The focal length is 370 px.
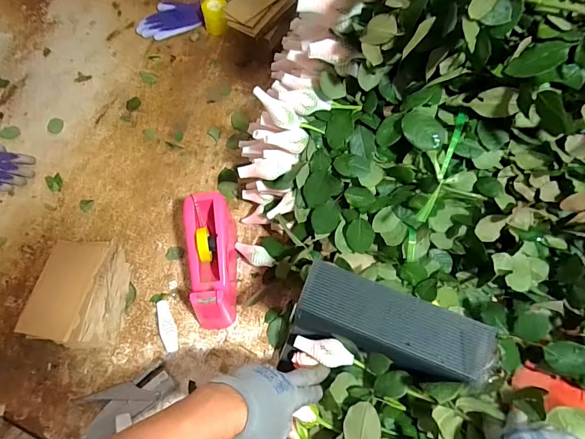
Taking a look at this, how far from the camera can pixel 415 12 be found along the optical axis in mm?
447

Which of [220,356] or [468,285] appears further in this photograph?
[468,285]

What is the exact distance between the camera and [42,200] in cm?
67.7

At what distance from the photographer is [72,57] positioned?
2.798 feet

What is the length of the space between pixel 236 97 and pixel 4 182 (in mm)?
500

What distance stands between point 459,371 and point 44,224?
0.705 metres

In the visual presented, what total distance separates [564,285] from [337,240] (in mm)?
350

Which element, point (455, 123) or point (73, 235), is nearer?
point (455, 123)

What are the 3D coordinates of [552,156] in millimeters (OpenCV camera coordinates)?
(354, -87, 535)

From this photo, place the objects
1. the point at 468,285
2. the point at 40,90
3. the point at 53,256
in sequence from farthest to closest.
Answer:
the point at 40,90, the point at 468,285, the point at 53,256

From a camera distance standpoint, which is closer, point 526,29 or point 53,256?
point 526,29

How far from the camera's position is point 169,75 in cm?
84.5

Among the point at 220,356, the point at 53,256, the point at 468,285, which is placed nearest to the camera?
the point at 53,256

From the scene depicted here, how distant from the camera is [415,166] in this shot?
56.6cm

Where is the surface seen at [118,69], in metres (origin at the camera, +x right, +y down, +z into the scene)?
(-0.419, -0.360, 0.848)

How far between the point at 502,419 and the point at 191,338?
428 mm

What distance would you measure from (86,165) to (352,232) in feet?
1.797

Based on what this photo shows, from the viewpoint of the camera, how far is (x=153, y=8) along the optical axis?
3.065 ft

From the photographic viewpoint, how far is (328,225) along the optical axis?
578 mm

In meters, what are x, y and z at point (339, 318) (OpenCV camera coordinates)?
(0.055, 0.117, 0.439)

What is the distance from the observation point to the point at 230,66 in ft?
2.802

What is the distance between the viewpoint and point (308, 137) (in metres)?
0.546

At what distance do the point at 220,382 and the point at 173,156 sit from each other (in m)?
0.493
